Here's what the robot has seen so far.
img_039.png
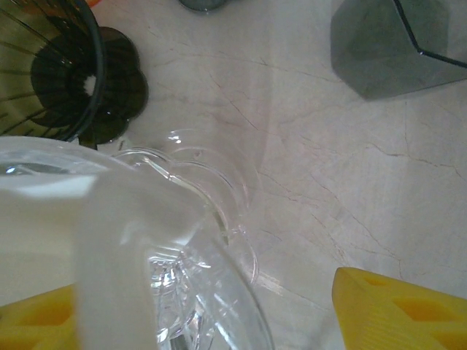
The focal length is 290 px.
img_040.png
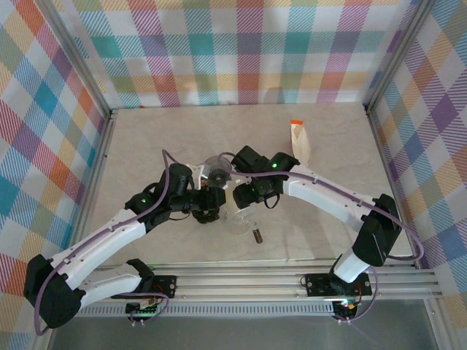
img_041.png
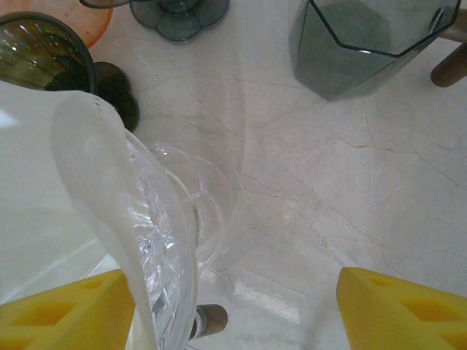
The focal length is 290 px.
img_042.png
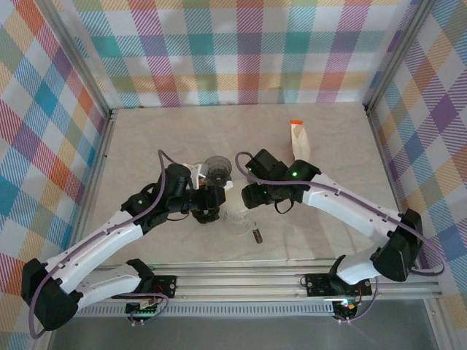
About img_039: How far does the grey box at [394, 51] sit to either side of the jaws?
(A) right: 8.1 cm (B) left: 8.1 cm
(A) right: 8.1 cm
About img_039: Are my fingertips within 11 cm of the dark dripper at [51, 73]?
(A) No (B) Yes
(A) No
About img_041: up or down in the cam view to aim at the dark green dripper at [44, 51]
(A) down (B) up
(B) up
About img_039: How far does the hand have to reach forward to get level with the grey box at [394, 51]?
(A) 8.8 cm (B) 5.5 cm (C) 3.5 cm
(A) 8.8 cm
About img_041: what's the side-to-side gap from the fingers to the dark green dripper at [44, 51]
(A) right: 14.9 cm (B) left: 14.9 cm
(B) left: 14.9 cm
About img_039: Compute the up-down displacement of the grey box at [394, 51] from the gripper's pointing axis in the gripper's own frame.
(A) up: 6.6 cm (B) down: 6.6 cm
(A) up: 6.6 cm
